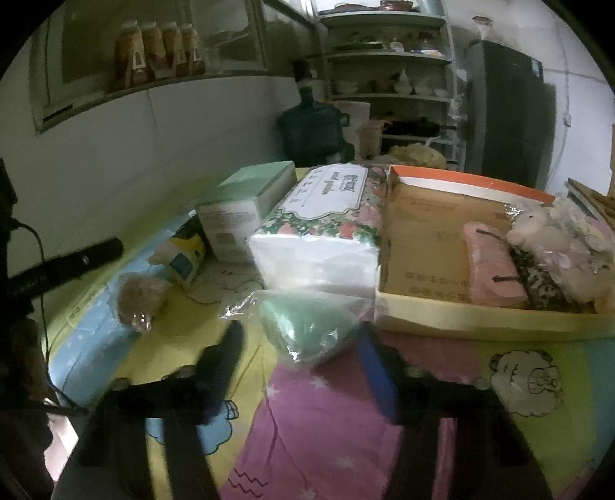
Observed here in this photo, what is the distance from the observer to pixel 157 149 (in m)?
0.391

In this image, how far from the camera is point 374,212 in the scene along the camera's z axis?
5.85 inches

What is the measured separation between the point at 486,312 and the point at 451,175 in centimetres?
22.6

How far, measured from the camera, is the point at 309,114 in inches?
31.42

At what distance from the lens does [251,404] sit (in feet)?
0.383

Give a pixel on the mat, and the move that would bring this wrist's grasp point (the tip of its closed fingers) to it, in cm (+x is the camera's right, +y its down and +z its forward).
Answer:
(327, 415), offset (1.2, 4.4, -2.3)

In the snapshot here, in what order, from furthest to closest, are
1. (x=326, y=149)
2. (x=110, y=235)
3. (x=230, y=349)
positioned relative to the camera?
(x=326, y=149), (x=110, y=235), (x=230, y=349)

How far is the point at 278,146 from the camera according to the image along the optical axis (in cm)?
90.4

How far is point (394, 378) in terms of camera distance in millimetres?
73

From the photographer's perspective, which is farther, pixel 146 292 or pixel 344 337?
pixel 146 292

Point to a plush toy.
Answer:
(538, 230)

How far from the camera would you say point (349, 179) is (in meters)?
0.184

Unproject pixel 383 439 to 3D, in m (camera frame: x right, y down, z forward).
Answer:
(0.040, 0.088, 0.089)

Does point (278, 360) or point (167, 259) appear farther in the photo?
point (167, 259)

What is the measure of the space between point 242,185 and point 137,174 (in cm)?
34.1

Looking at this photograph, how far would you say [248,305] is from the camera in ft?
0.573

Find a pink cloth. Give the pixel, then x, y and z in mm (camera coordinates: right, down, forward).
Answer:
(494, 265), at (141, 2, 132)

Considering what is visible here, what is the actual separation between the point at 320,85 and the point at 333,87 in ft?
0.448

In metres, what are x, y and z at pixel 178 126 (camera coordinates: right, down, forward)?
(-0.288, -0.319, 0.430)

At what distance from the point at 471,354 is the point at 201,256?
234 mm
